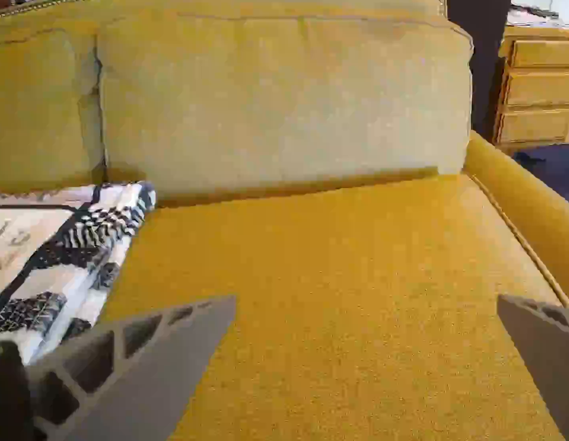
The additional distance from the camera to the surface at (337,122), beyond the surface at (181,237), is 12.0 centimeters.
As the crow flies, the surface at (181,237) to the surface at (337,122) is 29.0 centimeters.
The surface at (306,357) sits 31.1 centimeters from the camera.
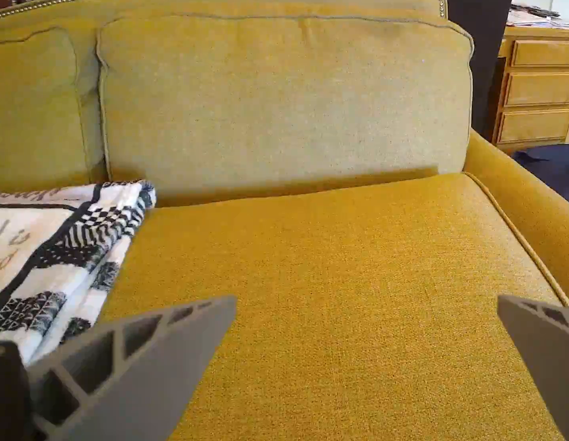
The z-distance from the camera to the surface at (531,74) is 166.2 centimeters.
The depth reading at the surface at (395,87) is 59.6 centimeters.
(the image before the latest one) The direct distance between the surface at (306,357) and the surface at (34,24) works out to 85.5 centimeters.
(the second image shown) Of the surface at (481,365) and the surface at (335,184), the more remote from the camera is the surface at (335,184).
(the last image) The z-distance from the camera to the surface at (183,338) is 9.5 centimeters.
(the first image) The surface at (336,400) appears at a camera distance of 27.6 centimeters.
